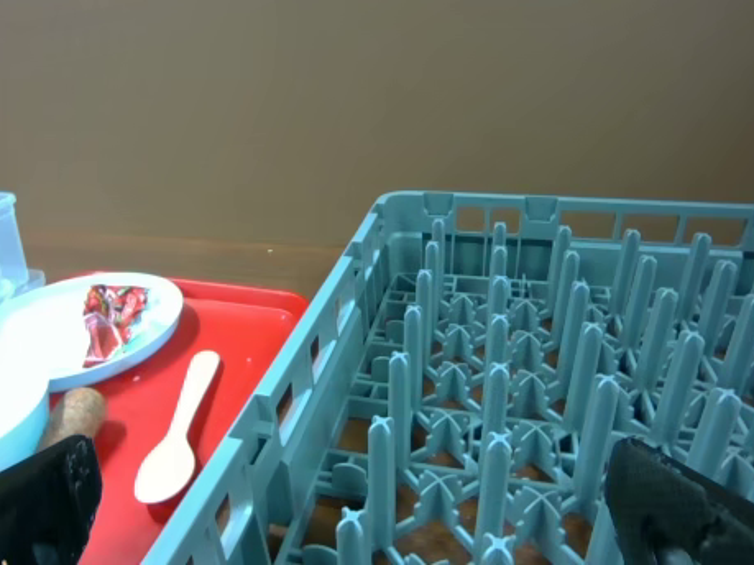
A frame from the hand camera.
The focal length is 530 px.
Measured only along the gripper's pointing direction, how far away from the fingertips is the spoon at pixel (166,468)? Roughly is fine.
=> Something like 17 cm.
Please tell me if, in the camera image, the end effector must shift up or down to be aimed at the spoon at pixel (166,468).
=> Head down to aim at the spoon at pixel (166,468).
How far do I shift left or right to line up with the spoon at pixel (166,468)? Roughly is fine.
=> About 12 cm to the left, I think.
